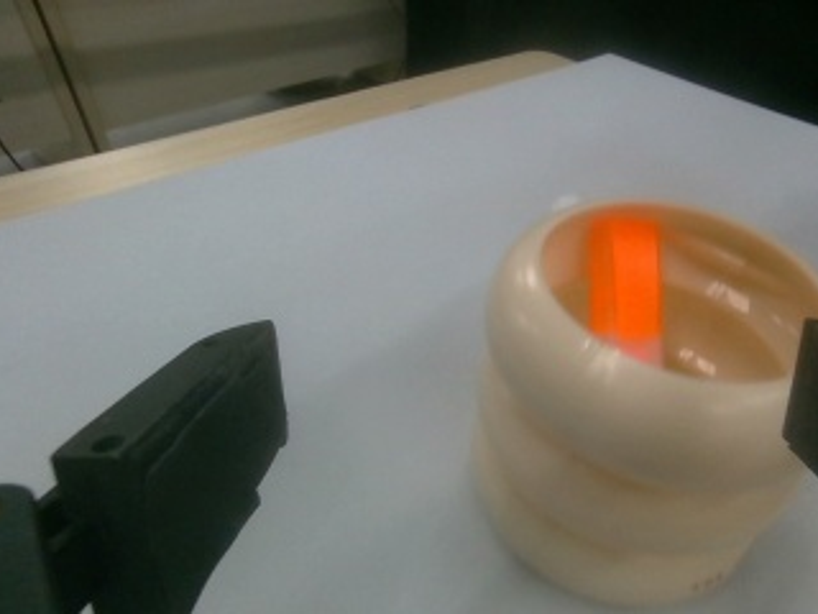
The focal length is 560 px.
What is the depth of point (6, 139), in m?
1.144
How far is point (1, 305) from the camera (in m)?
0.257
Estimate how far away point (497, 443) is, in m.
0.165
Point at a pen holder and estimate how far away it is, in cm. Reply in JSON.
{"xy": [637, 466], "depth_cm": 12.9}
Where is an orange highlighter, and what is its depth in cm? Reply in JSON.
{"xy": [625, 236], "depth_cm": 17.8}
